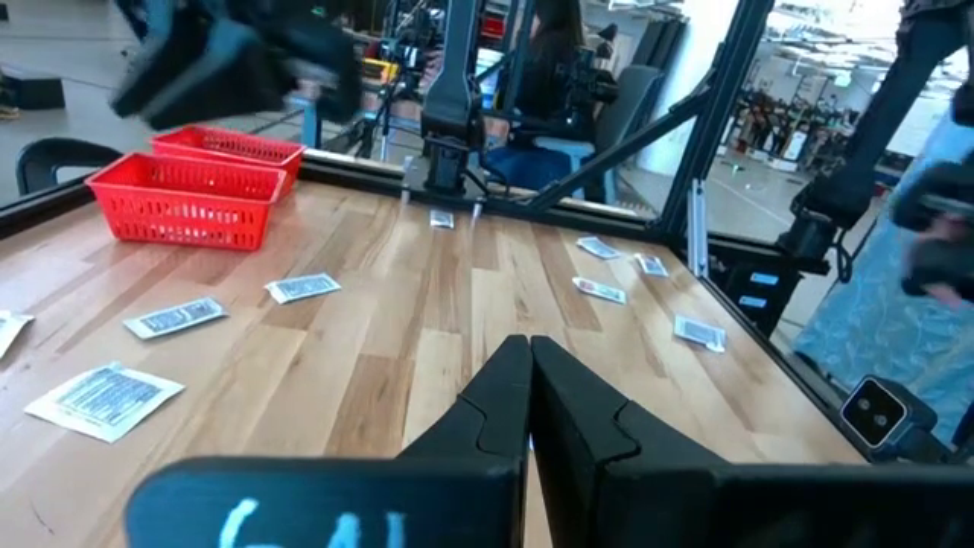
| required vertical fingertip shift to the white printed packet at (102, 402), wrist frame | Down: 114 millimetres. |
| the small packet at (177, 318) axial distance ahead of gripper | 245 millimetres. |
| lateral gap from the fingertips to the white printed packet at (102, 402) | Left: 243 millimetres. |
| the small packet at (177, 318) left-right relation to gripper | Left. |
| the white printed packet at (102, 402) offset from the fingertips along pointing direction | 151 millimetres. |
